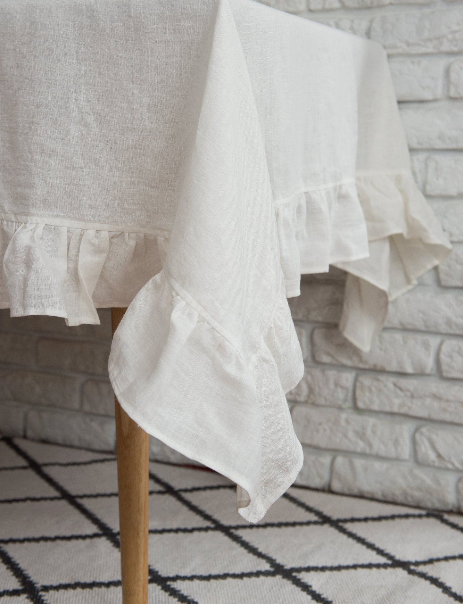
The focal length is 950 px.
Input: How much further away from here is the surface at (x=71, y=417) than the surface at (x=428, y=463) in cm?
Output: 25 cm
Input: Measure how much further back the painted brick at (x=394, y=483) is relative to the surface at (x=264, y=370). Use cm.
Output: 56 cm
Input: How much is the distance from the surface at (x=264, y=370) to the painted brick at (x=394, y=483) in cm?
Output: 65 cm
